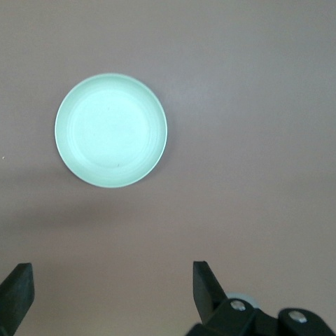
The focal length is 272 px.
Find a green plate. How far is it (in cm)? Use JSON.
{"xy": [110, 130], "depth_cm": 56.1}
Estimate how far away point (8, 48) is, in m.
0.540
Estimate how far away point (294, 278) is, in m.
0.617
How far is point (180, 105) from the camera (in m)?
0.562
